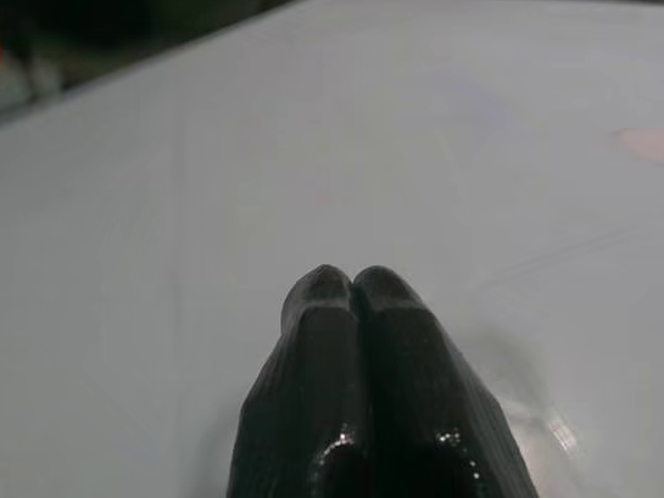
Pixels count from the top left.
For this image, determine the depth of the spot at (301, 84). 15.0 inches
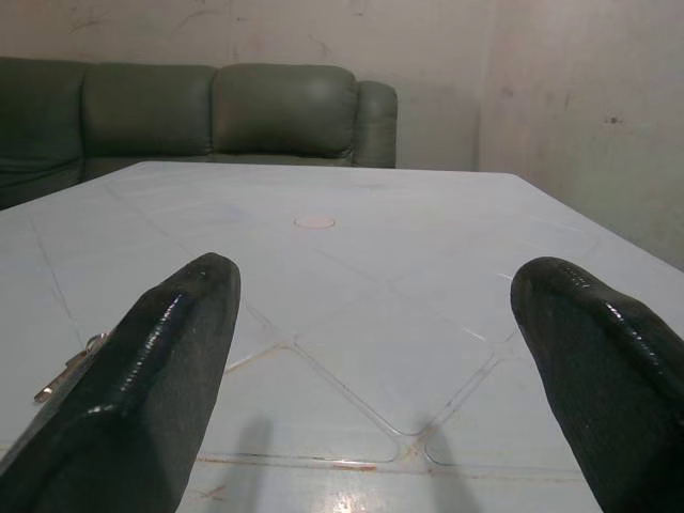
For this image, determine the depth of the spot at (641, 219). 30.7 inches
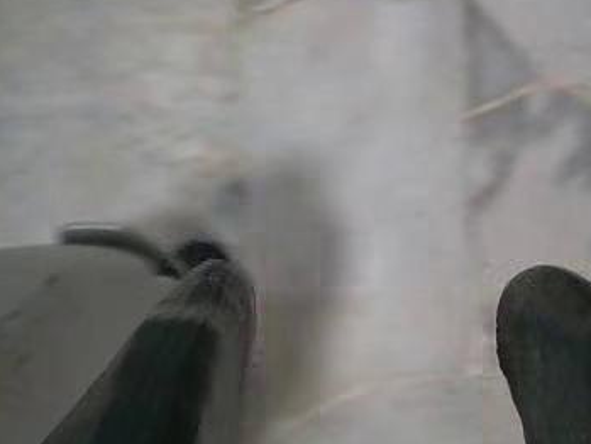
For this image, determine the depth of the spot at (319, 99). 25.1 inches
